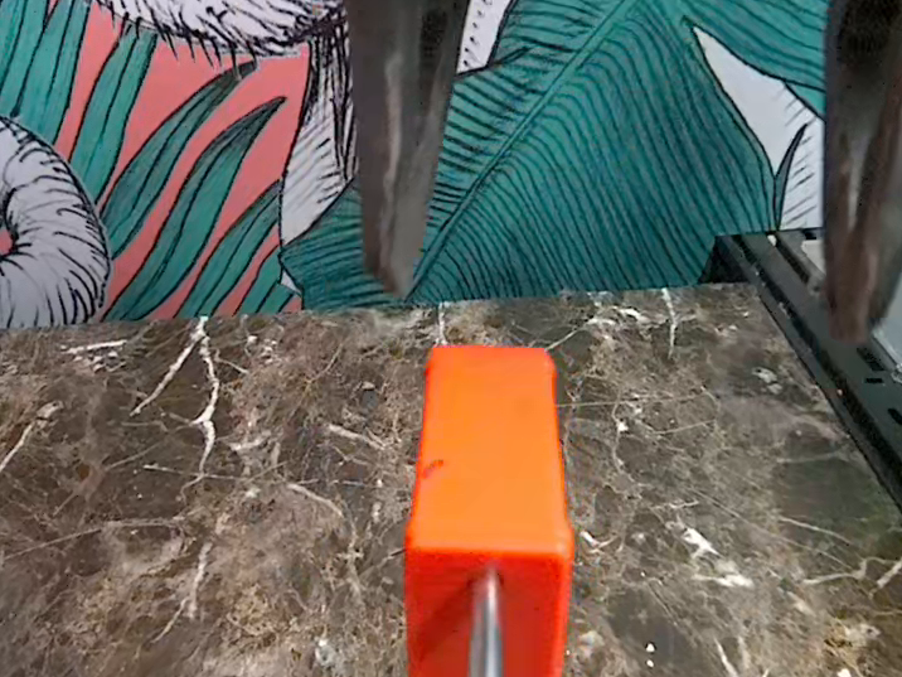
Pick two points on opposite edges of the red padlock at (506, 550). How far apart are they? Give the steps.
True size ≈ 2.0 cm
Opposite edges: (404, 547), (573, 552)
Size in pixels = √((573 − 404)² + (552 − 547)²) = 169 px
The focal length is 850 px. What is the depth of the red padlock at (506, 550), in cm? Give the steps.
Depth = focal length × true size / size in pixels = 850 × 2.0 / 169 = 10.1 cm
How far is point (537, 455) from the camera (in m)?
0.116
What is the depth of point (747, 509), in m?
0.452
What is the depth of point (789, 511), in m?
0.448
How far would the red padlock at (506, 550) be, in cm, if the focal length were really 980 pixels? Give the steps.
Depth = focal length × true size / size in pixels = 980 × 2.0 / 169 = 11.6 cm
